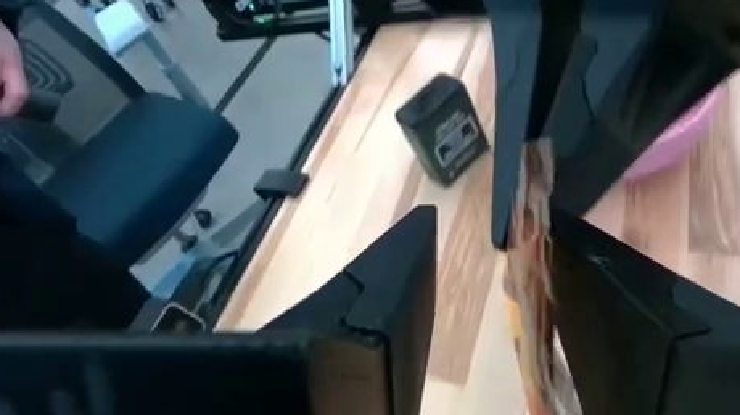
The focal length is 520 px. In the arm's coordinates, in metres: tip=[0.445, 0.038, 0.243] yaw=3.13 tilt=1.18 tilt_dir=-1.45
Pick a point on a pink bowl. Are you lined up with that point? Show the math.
Pink bowl: at (681, 140)
Going straight down, the gripper lands at: (495, 231)
Offset right in the image ≈ 0.092 m
Offset up in the image ≈ 0.182 m
Image right, in the arm's axes = (cos(yaw), sin(yaw)) = (cos(3.13), sin(3.13)) = (-1.000, 0.012)
Image up, in the arm's axes = (-sin(yaw), cos(yaw)) = (-0.012, -1.000)
Move = offset right × image right + offset up × image up = 0.092 × (-1.000, 0.012) + 0.182 × (-0.012, -1.000) = (-0.094, -0.181) m
Goal = tip + move = (0.445, 0.038) + (-0.094, -0.181) = (0.351, -0.143) m
Distance to move = √((-0.094)² + (-0.181)²) = 0.204 m
Lined up (within 0.02 m)? 0.204 ≥ 0.02, so no
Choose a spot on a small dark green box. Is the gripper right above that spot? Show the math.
Small dark green box: at (438, 121)
Going straight down, the gripper lands at: (495, 231)
Offset right in the image ≈ -0.075 m
Offset up in the image ≈ 0.245 m
Image right, in the arm's axes = (cos(yaw), sin(yaw)) = (cos(3.13), sin(3.13)) = (-1.000, 0.012)
Image up, in the arm's axes = (-sin(yaw), cos(yaw)) = (-0.012, -1.000)
Move = offset right × image right + offset up × image up = -0.075 × (-1.000, 0.012) + 0.245 × (-0.012, -1.000) = (0.072, -0.246) m
Goal = tip + move = (0.445, 0.038) + (0.072, -0.246) = (0.517, -0.208) m
Distance to move = √(0.072² + (-0.246)²) = 0.256 m
Lined up (within 0.02 m)? 0.256 ≥ 0.02, so no
